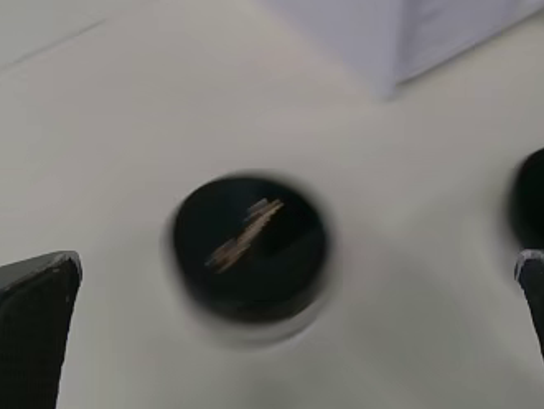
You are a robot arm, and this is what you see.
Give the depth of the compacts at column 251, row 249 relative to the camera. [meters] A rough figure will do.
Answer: Its depth is about 0.20 meters.
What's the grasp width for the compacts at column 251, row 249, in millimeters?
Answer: Close to 49 millimeters.
